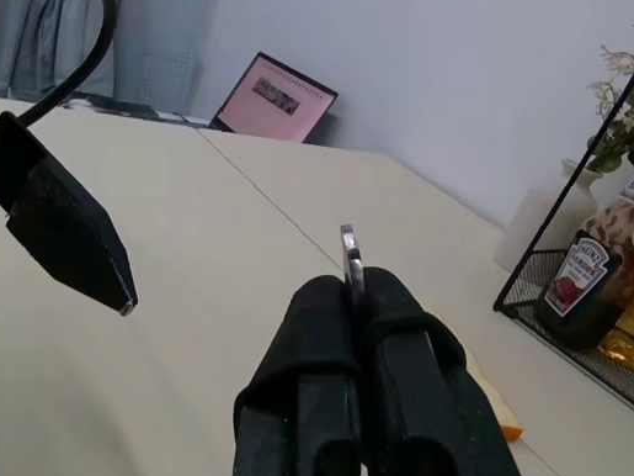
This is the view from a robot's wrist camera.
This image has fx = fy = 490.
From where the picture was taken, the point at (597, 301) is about 440 millimetres away.
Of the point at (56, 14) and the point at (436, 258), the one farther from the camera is the point at (56, 14).
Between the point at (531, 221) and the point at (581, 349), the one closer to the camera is the point at (581, 349).
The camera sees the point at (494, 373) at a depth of 371 millimetres.
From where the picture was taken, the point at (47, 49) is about 1095 millimetres away.
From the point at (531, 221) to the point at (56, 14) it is 1092 millimetres.
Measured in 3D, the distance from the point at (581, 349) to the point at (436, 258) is 163 millimetres.
